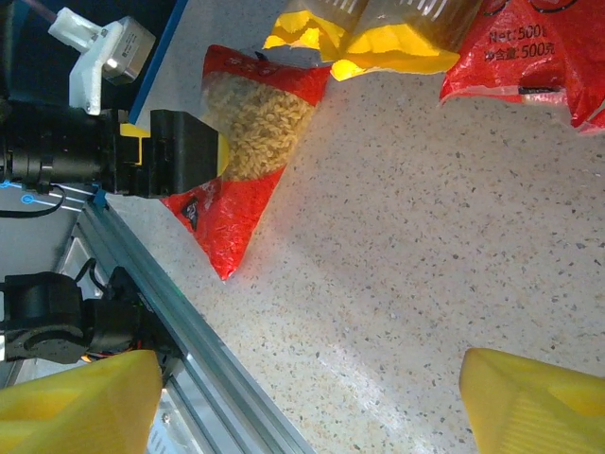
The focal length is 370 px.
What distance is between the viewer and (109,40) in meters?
0.26

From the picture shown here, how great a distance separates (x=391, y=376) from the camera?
26.7 cm

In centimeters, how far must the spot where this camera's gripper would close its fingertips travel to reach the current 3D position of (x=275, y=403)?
26.1

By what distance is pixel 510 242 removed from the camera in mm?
236

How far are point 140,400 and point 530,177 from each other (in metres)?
0.25

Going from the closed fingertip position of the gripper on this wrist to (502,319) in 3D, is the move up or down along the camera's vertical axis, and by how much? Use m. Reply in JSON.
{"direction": "down", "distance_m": 0.021}

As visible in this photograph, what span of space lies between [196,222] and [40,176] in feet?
0.52

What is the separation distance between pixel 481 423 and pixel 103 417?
80 millimetres

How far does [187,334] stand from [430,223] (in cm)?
29.7

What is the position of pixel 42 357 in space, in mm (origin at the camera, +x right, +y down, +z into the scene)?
(-266, 128, 372)

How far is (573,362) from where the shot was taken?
0.20m

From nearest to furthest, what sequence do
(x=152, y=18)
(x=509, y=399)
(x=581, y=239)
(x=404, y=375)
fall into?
(x=509, y=399)
(x=581, y=239)
(x=404, y=375)
(x=152, y=18)

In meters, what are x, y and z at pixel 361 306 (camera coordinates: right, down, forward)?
(0.046, 0.060, 0.292)

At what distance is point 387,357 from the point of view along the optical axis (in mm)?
271

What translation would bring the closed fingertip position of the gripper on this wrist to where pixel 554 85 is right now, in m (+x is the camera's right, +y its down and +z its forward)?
(0.111, -0.100, 0.072)

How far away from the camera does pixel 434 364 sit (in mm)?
250

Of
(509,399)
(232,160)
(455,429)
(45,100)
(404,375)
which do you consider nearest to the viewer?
(509,399)

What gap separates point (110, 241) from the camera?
0.58 meters

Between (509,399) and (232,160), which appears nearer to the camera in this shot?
(509,399)

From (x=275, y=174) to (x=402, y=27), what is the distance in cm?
18.9

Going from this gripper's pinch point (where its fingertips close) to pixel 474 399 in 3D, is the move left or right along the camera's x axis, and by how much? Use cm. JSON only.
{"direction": "right", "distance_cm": 3.9}

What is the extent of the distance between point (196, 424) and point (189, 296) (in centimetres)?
13.6

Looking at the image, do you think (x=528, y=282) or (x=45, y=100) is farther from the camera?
(x=45, y=100)

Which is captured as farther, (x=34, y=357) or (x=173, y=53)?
(x=173, y=53)

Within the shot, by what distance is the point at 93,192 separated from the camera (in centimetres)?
67.6

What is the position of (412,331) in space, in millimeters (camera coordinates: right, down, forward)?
(78, 72, 264)

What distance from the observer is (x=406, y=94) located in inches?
12.00
